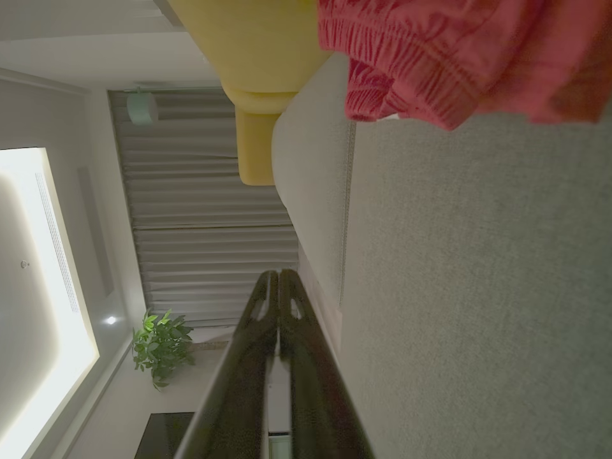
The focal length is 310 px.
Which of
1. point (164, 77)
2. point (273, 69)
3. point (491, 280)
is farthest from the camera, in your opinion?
point (164, 77)

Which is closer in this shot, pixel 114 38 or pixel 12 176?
pixel 114 38

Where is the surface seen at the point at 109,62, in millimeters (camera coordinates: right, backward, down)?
(-1317, -2047, -1128)

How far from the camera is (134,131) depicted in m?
3.385

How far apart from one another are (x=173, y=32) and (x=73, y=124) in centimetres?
213.5

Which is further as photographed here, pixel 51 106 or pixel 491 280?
pixel 51 106

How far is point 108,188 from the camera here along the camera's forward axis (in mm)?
3366

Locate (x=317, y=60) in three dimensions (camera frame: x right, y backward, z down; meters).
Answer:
(0.026, -0.816, -0.419)

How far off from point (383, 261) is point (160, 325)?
3784mm

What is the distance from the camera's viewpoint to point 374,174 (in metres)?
0.310

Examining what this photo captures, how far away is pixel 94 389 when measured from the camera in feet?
9.538

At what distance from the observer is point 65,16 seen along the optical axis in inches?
56.20

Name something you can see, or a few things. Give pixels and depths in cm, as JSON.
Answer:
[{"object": "garment", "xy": [442, 57], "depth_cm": 12.0}]

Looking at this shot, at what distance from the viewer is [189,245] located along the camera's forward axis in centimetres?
384.1

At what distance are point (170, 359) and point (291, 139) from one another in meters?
3.140

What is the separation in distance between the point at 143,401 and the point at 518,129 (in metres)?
3.701

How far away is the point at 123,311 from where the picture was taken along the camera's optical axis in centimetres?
374.7

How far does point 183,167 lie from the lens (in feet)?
11.739
